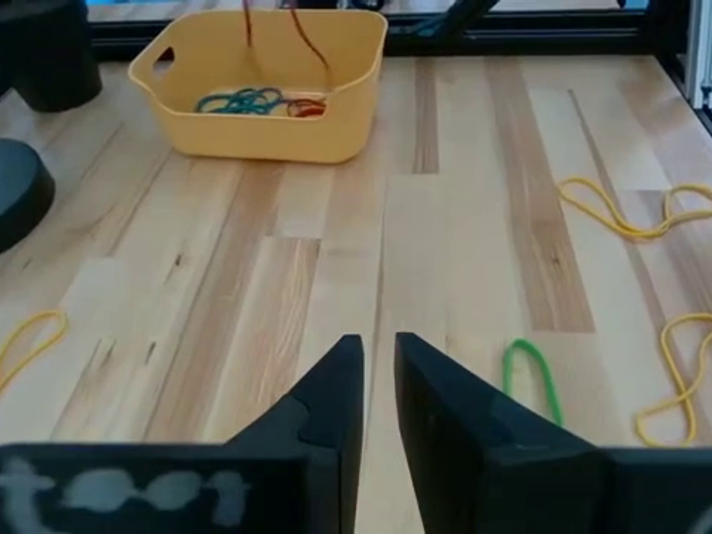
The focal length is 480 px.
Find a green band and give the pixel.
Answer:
(531, 377)

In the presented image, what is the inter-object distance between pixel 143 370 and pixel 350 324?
0.13m

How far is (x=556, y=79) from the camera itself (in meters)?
0.50

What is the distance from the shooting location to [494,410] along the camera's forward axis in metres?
0.07

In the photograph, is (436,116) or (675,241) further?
(436,116)

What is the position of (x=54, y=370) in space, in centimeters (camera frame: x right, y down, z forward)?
(-18.8, 6.4, 28.9)

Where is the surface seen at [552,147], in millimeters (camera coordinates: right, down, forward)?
(171, -104, 424)

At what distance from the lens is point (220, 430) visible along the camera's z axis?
0.853 ft

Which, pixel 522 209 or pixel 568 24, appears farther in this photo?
pixel 568 24

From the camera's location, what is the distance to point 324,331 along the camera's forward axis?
0.991 feet

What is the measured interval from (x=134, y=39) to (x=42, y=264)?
376mm

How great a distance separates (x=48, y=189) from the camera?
39.8cm

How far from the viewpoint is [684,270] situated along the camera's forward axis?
0.33 meters

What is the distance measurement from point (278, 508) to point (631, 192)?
41.5 cm

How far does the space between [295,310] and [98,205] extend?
0.21 metres

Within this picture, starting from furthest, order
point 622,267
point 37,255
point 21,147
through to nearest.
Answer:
point 21,147 > point 37,255 > point 622,267

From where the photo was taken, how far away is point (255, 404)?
10.65 inches

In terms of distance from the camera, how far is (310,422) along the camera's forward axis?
0.07 metres
